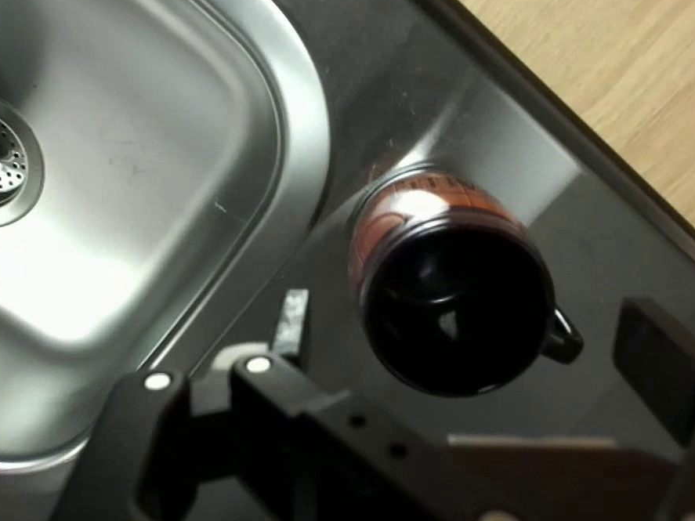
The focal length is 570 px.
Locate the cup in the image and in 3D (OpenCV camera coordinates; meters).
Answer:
(457,289), at (0.053, 0.014, 0.277)

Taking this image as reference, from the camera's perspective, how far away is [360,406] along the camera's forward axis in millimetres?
96

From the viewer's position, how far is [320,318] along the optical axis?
1.224ft

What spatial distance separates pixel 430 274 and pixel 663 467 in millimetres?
187

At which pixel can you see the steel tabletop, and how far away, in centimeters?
[606,274], 37.0 centimeters

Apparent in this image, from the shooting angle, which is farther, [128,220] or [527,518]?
[128,220]

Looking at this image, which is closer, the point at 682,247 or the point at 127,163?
the point at 682,247

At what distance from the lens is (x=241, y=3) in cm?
30.5

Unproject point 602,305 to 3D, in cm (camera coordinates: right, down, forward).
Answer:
(16.7, 2.9, 37.7)

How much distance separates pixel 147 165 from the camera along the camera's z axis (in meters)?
0.468

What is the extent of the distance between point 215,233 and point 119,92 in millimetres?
132

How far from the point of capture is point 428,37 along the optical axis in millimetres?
317

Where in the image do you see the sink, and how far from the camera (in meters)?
(136, 164), 0.469 meters

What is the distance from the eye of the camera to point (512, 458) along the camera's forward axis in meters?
0.093

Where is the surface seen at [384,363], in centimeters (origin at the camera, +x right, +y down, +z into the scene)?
(1.6, 4.6, 25.7)

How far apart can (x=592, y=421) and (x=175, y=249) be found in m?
0.351

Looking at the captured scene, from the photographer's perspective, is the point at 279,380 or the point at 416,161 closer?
the point at 279,380

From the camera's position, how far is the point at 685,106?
334 mm

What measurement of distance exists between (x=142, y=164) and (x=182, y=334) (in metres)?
0.171

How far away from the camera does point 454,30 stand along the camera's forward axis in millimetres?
319
